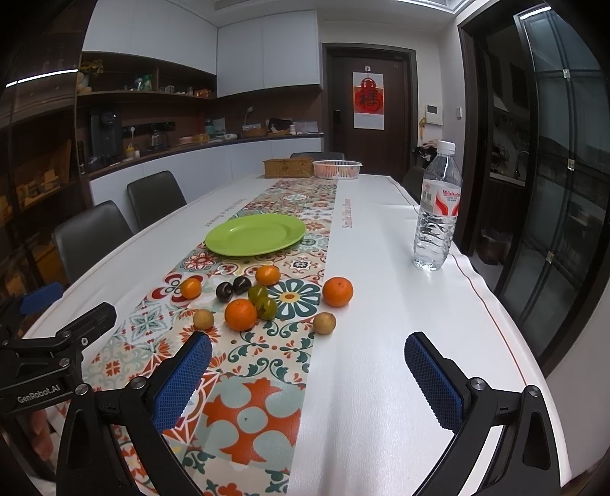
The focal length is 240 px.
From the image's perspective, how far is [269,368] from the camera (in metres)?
0.225

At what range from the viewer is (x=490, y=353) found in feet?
0.693

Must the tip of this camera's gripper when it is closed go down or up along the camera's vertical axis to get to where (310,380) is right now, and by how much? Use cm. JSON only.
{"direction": "down", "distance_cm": 8.0}

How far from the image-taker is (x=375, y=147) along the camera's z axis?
7.388 ft

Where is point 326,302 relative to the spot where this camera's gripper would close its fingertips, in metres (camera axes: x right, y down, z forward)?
(0.023, 0.018, 0.187)

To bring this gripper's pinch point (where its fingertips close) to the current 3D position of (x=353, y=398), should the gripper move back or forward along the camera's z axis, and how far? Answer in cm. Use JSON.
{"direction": "forward", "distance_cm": 6.3}

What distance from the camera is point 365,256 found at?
0.428m

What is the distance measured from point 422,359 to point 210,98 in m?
2.559

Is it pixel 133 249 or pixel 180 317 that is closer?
pixel 180 317

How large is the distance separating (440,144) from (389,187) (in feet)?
2.351

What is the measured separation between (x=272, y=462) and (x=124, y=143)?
1.931 metres

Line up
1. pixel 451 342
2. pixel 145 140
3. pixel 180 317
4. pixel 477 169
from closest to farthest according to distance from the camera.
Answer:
pixel 451 342 → pixel 180 317 → pixel 145 140 → pixel 477 169

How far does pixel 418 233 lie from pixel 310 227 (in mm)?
260

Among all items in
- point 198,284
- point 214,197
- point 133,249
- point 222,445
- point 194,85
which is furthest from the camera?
point 194,85

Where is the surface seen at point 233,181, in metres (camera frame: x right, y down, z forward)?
(-0.413, -0.446, 1.199)

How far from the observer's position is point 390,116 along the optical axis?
2.051 metres

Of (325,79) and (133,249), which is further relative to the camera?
(325,79)

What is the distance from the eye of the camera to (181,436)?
0.481ft

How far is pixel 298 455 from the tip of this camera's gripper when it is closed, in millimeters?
121

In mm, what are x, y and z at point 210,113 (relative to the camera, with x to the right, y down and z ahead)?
(-1096, -1664, 2065)

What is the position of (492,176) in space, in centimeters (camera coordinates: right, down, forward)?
(161.9, -76.2, 150.4)

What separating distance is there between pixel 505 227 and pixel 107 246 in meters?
2.950

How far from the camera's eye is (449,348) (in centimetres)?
23.0

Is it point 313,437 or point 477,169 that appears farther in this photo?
point 477,169

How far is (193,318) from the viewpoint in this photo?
26.6cm

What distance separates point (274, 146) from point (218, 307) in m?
2.023

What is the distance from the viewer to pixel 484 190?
4.938 ft
